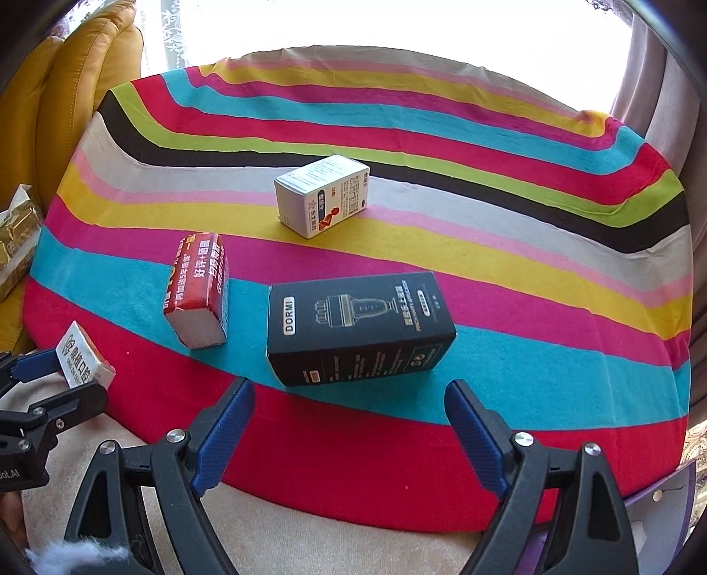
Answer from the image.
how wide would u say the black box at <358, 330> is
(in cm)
5.0 cm
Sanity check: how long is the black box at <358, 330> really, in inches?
3.2 in
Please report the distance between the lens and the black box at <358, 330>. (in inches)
4.5 in
